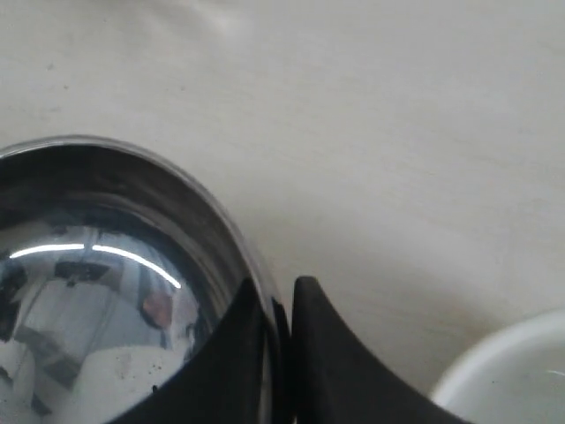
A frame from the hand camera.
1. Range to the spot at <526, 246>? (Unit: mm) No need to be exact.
Estimated at 185 millimeters.
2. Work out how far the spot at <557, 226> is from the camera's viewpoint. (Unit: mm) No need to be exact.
Depth: 185 millimeters.
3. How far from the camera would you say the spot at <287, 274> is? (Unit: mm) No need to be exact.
That's 195 millimeters.
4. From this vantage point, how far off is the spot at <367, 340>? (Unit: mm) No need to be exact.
I'd say 184 millimeters.
